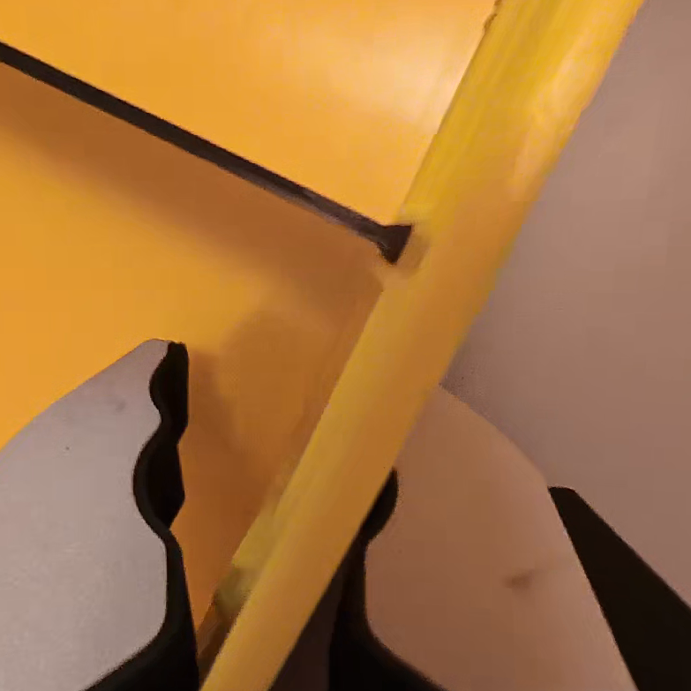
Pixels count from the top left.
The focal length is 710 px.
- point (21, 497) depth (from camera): 0.08 m
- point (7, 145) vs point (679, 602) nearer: point (679, 602)
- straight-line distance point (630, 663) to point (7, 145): 0.16 m
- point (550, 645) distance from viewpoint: 0.07 m
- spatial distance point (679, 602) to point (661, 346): 0.09 m
